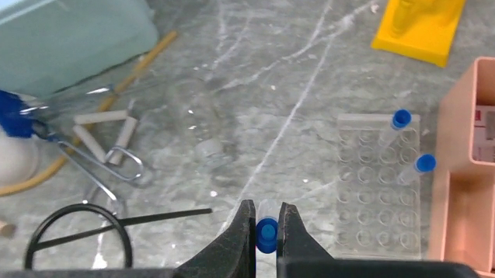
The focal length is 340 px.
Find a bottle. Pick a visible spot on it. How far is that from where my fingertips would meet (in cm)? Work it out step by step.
Where the fingertips would meet: at (274, 213), depth ≈ 14.9 cm
Bottle: at (190, 102), depth ≈ 35.7 cm
Ahead = object depth - fingertip depth = 35.7 - 14.9 = 20.8 cm
Right of the fingertips ≈ -9.7 cm
Down from the fingertips ≈ -9.2 cm
Distance = sqrt(ahead^2 + right^2 + down^2) = sqrt(20.8^2 + (-9.7)^2 + (-9.2)^2) = 24.7 cm
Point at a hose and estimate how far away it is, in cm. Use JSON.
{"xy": [5, 191], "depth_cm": 38.2}
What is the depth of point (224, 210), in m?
0.35
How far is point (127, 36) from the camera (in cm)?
34.7
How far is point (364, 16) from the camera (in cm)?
36.8
